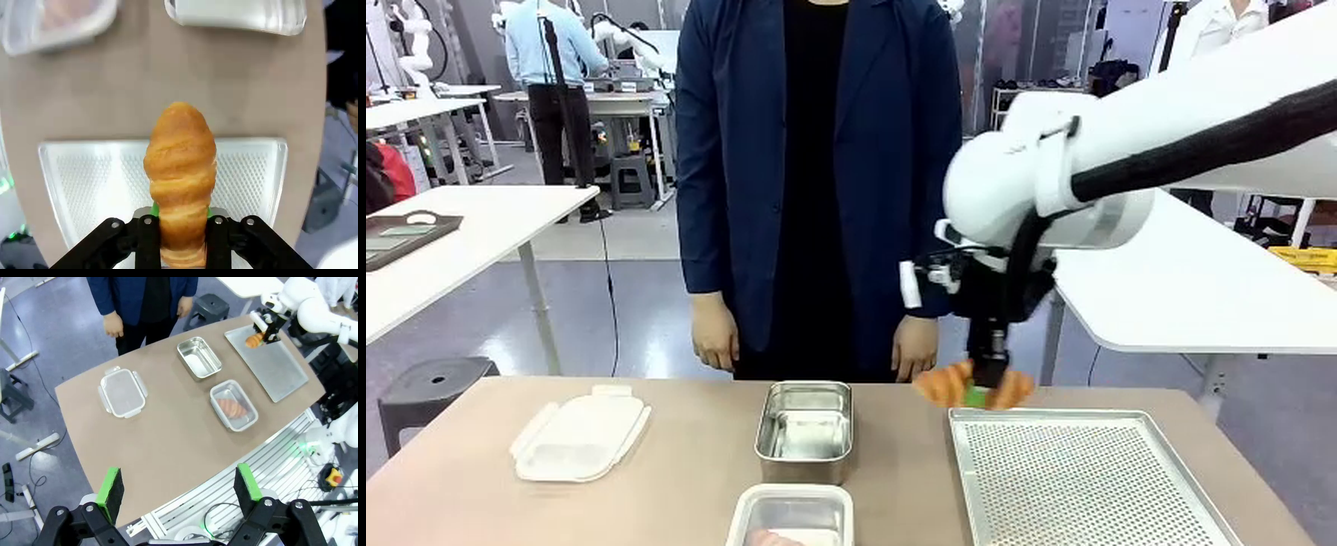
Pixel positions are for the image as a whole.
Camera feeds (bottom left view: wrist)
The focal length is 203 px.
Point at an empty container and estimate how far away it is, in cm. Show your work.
Position in the image: (200, 356)
Edges: (187, 339), (210, 375)
Size in the image = sqrt((210 - 187)^2 + (375 - 339)^2) = 43 px
Actual size ≈ 18.2 cm
Depth = focal length * actual size / size in the image = 203 * 18.2 / 43 = 85.9 cm
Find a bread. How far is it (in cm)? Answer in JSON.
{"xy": [254, 339], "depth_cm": 70.0}
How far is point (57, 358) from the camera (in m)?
1.764
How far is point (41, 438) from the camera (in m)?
1.491
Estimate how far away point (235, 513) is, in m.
0.783
